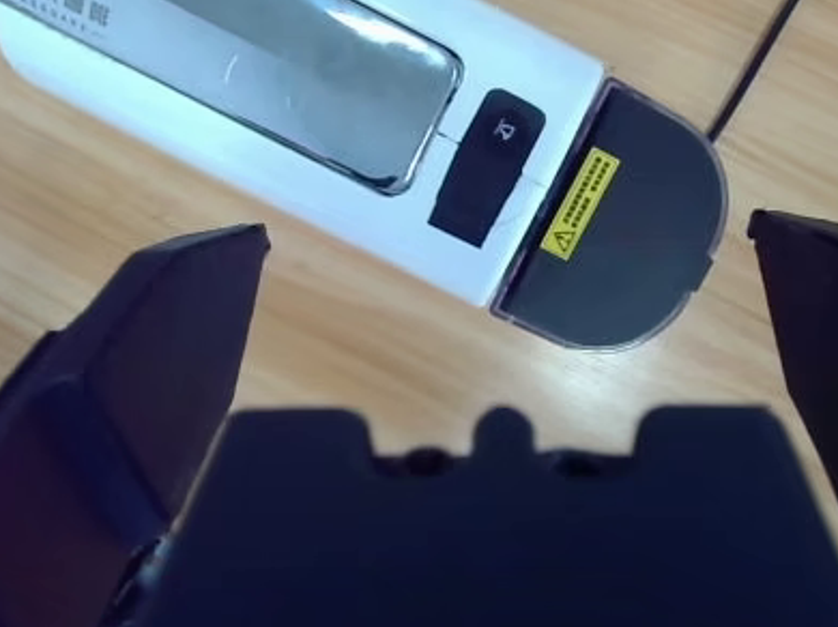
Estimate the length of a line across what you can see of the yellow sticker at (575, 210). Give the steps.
Actual size ~ 4.5 cm
Edges: (553, 254), (606, 154)
Apparent size = sqrt((606 - 553)**2 + (254 - 154)**2) = 113 px
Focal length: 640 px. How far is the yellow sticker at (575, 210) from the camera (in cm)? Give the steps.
Distance from the camera = focal length * actual size / apparent size = 640 * 4.5 / 113 = 25.5 cm
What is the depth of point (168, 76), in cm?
20.1
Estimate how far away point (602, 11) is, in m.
0.405
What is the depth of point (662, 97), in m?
0.410
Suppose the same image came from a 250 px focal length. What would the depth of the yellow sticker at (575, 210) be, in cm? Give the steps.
Distance from the camera = focal length * actual size / apparent size = 250 * 4.5 / 113 = 10.0 cm
